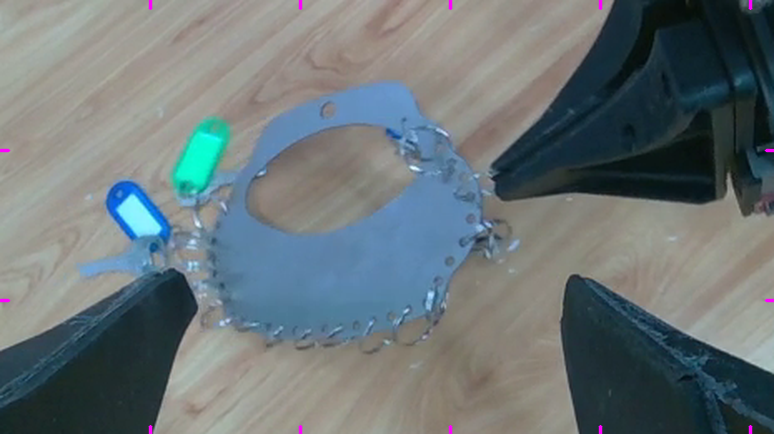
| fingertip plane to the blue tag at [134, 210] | 16.9 centimetres. |
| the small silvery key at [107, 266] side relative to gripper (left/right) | Left. |
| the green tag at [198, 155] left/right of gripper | Left. |
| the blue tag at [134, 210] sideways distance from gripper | Left by 13.2 centimetres. |
